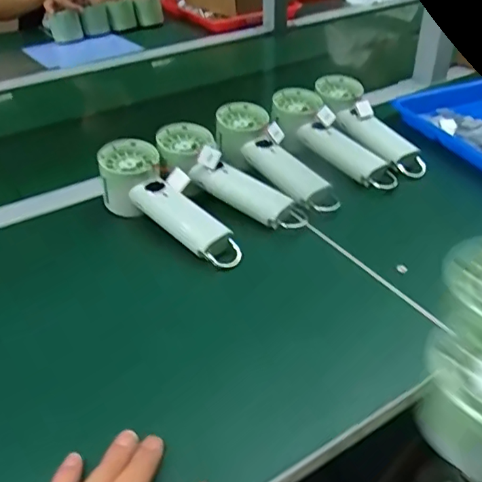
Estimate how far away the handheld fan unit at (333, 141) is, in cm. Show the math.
Edges: (281, 89), (384, 190)
Real span: about 18.0 cm
Apparent span = sqrt((384 - 281)^2 + (190 - 89)^2) = 144 px
Focal length: about 510 px
Depth = focal length * real span / apparent span = 510 * 18.0 / 144 = 63.8 cm
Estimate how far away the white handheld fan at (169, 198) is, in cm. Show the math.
Edges: (96, 160), (231, 231)
Real span: about 15.7 cm
Apparent span = sqrt((231 - 96)^2 + (231 - 160)^2) = 153 px
Depth = focal length * real span / apparent span = 510 * 15.7 / 153 = 52.3 cm
